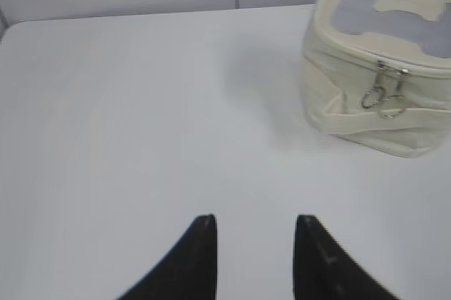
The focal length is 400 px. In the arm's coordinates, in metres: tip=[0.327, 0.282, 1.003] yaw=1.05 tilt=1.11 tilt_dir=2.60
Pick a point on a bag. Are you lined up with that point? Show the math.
Bag: at (394, 47)
Where the gripper would land if lowered vertically: below the image
Error right in the image ≈ 0.143 m
Error up in the image ≈ 0.275 m
Image right, in the arm's axes = (cos(yaw), sin(yaw)) = (cos(1.05), sin(1.05)) = (0.498, 0.867)
Image up, in the arm's axes = (-sin(yaw), cos(yaw)) = (-0.867, 0.498)
Move = error right × image right + error up × image up = 0.143 × (0.498, 0.867) + 0.275 × (-0.867, 0.498) = (-0.167, 0.261) m
New position = tip + move = (0.327, 0.282) + (-0.167, 0.261) = (0.160, 0.543) m
Length of the move = √((-0.167)² + 0.261²) = 0.310 m
Lined up (within 0.02 m)? 0.310 ≥ 0.02, so no
